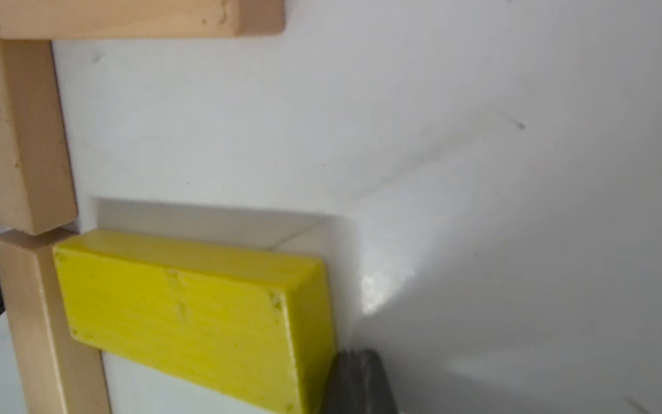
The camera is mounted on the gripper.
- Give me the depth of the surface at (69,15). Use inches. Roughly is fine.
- 4 in
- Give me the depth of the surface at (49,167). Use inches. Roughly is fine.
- 5 in
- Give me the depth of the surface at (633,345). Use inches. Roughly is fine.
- 3 in
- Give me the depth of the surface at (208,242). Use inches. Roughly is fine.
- 5 in
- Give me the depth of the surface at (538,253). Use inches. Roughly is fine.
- 3 in
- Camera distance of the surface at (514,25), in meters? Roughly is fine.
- 0.06 m
